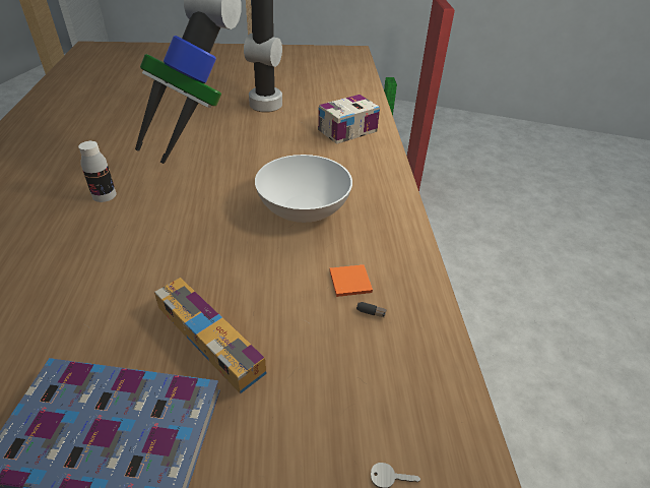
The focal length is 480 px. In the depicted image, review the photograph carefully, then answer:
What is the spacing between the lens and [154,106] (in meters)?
0.813

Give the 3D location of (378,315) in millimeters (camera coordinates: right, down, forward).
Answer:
(77, 103, 691)

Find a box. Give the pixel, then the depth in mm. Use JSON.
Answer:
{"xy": [211, 334], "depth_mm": 617}

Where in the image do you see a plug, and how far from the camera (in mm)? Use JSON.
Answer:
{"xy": [371, 309], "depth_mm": 690}

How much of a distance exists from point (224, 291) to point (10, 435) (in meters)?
0.310

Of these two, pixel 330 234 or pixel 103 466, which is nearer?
pixel 103 466

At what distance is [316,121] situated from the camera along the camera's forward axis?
3.771 ft

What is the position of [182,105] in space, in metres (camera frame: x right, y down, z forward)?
(-0.355, -0.345, 1.191)

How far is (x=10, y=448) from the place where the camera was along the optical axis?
0.512 metres

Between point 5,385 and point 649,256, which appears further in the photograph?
point 649,256

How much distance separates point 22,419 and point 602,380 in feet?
5.298

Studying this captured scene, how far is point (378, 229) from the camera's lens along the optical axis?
0.848 m

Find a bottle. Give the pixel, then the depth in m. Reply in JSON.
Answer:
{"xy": [96, 172], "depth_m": 0.841}

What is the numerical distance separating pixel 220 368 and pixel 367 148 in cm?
62.6

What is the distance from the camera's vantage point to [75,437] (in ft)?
1.719

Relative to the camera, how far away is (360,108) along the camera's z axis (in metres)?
1.069

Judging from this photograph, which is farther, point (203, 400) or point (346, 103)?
point (346, 103)

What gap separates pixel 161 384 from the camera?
0.576 meters

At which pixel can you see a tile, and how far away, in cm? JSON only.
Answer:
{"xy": [350, 281], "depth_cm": 74.0}

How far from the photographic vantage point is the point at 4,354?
627 mm

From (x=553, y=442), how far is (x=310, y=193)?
3.502 feet
